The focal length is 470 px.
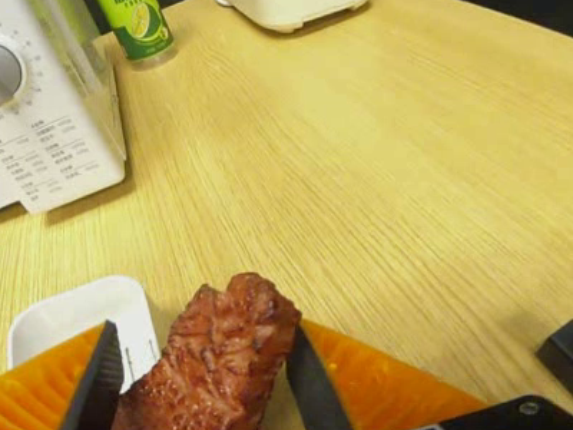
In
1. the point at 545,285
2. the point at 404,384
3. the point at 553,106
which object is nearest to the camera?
the point at 404,384

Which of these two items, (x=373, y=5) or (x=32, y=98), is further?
(x=373, y=5)

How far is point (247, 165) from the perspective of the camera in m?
0.292

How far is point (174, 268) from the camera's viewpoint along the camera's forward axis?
240 millimetres

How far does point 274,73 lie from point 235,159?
12.2cm

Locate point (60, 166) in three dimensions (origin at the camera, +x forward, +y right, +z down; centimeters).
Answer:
(26.2, -14.2, -3.1)

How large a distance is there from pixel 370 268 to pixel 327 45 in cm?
26.3

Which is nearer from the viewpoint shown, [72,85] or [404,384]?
[404,384]

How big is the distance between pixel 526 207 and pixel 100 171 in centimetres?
25.3

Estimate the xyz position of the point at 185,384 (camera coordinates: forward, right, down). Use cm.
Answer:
(11.9, -2.5, 5.6)

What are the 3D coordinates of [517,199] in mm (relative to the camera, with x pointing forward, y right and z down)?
(216, 121, -3)

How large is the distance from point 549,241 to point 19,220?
346 millimetres

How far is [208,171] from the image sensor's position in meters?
0.296

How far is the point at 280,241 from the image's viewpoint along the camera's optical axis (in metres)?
0.238

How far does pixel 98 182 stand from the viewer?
28.0 cm

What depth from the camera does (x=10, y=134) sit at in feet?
0.760

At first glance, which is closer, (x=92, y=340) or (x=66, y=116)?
(x=92, y=340)

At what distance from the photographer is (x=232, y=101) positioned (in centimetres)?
35.5

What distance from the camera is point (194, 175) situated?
29.7cm

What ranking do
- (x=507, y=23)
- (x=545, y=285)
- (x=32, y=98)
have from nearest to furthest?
(x=545, y=285) < (x=32, y=98) < (x=507, y=23)

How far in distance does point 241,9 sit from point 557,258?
431 millimetres

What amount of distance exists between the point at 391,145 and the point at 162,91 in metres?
0.238

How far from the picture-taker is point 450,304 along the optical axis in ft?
0.616
